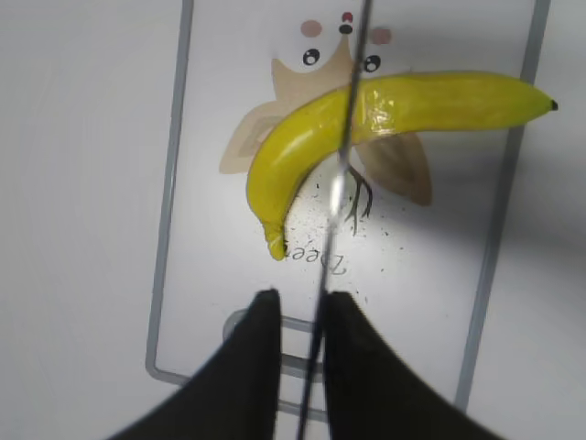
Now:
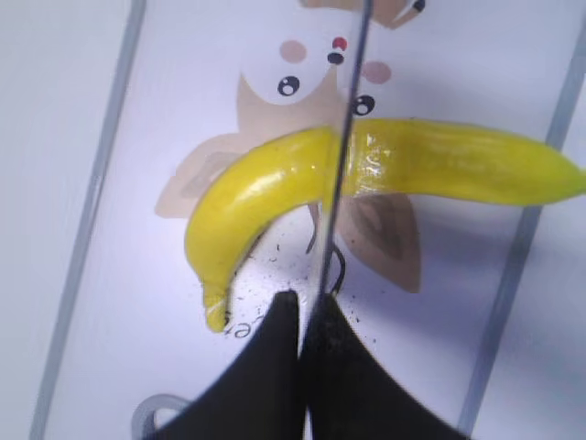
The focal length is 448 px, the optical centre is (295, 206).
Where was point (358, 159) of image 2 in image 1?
[369, 111]
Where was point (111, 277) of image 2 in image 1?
[196, 224]
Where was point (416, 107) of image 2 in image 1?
[414, 59]
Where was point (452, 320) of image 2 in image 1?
[460, 224]
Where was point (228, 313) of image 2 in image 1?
[285, 241]
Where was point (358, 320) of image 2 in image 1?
[387, 234]
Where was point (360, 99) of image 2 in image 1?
[368, 59]
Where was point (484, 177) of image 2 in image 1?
[468, 109]
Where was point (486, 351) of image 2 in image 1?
[490, 245]
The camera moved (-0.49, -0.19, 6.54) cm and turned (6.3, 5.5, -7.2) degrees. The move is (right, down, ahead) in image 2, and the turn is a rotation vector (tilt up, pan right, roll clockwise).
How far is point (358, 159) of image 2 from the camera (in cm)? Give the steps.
Same point in image 1: (369, 111)
Lens distortion: small
With the camera's turn undone = (369, 111) rotated by (-6.3, -5.5, 7.2) degrees = (333, 169)
Parallax in x = 333 - 358 = -25 px
Pixels from centre = 333 - 295 = 38 px
Depth = (focal length * move right - pixels from centre * move ahead) / parallax = (448 * (-0.49) - 38 * 6.54) / (-25) = (-219.52 - 248.52) / (-25) = -468.04 / (-25) = 18.7 cm
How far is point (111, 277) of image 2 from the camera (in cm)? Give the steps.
Same point in image 1: (196, 224)
Lens distortion: small
With the camera's turn undone = (196, 224) rotated by (-6.3, -5.5, 7.2) degrees = (144, 259)
Parallax in x = 144 - 111 = 33 px
Pixels from centre = 144 - 295 = -151 px
Depth = (focal length * move right - pixels from centre * move ahead) / parallax = (448 * (-0.49) - (-151) * 6.54) / 33 = (-219.52 - (-987.54)) / 33 = 768.02 / 33 = 23.3 cm
